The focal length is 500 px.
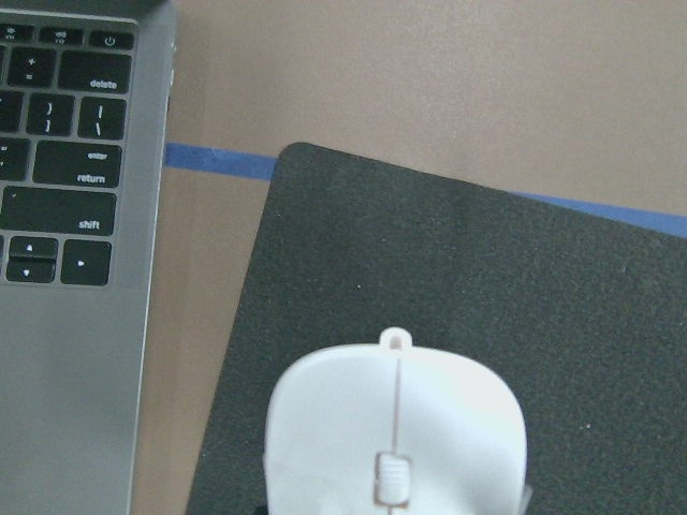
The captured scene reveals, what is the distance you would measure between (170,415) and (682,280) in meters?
0.218

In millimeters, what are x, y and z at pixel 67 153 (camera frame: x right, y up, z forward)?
(-106, 41, 191)

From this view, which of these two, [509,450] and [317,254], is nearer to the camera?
[509,450]

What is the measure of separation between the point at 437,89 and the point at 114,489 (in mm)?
202

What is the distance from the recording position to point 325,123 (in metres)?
0.209

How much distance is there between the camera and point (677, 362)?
20.8 cm

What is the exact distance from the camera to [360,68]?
212 mm

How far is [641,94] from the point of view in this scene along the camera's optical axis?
0.222 metres

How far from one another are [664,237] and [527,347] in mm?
78

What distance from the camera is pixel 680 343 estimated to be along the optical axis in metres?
0.209

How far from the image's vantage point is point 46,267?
0.186m

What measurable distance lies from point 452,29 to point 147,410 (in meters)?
0.202

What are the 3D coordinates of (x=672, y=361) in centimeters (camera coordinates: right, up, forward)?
(13.8, -4.3, 20.8)

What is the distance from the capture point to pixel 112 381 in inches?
7.22

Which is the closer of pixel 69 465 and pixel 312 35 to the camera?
pixel 69 465

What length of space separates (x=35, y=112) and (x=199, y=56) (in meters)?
0.067

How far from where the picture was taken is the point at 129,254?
0.621 feet

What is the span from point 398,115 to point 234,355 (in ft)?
0.394

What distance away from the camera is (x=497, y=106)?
215 millimetres

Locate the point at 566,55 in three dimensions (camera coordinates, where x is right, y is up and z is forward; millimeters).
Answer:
(99, 91, 221)
